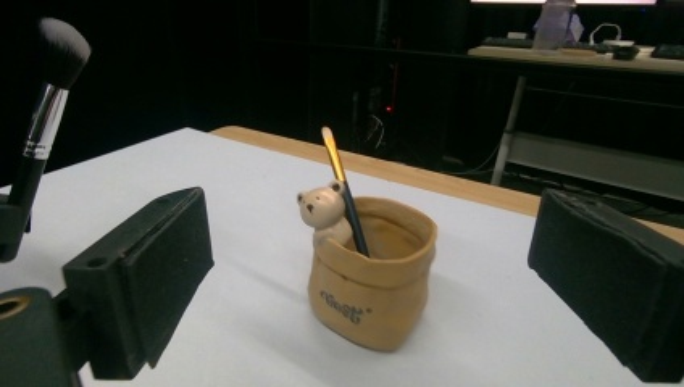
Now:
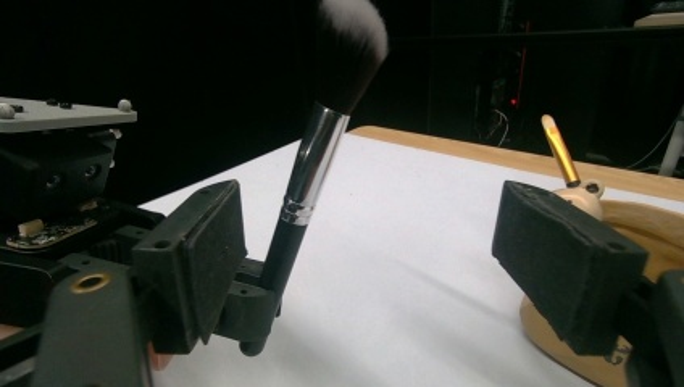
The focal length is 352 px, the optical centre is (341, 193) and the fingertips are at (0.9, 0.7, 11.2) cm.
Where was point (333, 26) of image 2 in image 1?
[46, 38]
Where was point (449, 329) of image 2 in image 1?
[252, 311]
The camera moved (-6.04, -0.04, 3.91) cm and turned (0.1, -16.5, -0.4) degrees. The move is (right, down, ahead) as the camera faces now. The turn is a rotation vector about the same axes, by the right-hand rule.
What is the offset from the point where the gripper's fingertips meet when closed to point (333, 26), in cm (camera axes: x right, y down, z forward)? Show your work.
Same point in image 1: (46, 38)
Lens distortion: small
Without the rotation = (46, 38) rotated by (-0.1, 16.5, 0.4) degrees = (189, 63)
Shift in x = 189 - 333 = -144 px
Pixels from centre = 189 - 341 = -152 px
Depth = (focal length · move right - pixels from centre · move ahead) / shift = (352 · (-6.04) - (-152) · 3.91) / (-144) = (-2126.08 - (-594.32)) / (-144) = -1531.76 / (-144) = 10.6 cm
Right of the camera = (x - centre x) · depth / focal length = (333 - 341) · 10.6 / 352 = -0.2 cm
Down from the camera = (y - centre y) · depth / focal length = (26 - 193) · 10.6 / 352 = -5.0 cm
From the fingertips = (right, down, depth) - fingertips = (-0.2, -5.0, 10.6) - (0.9, 0.7, 11.2) = (-1.1, -5.7, -0.6) cm
Between the fingers? no
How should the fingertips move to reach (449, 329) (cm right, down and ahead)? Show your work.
Same point in image 1: (252, 311)
Lens distortion: small
Without the rotation = (252, 311) rotated by (-0.1, 16.5, 0.4) degrees = (354, 308)
Shift in x = 354 - 449 = -95 px
Pixels from centre = 354 - 341 = 13 px
Depth = (focal length · move right - pixels from centre · move ahead) / shift = (352 · (-6.04) - 13 · 3.91) / (-95) = (-2126.08 - 50.83) / (-95) = -2176.91 / (-95) = 22.9 cm
Right of the camera = (x - centre x) · depth / focal length = (449 - 341) · 22.9 / 352 = 7.0 cm
Down from the camera = (y - centre y) · depth / focal length = (329 - 193) · 22.9 / 352 = 8.8 cm
From the fingertips = (right, down, depth) - fingertips = (7.0, 8.8, 22.9) - (0.9, 0.7, 11.2) = (6.1, 8.1, 11.7) cm
Between the fingers? no
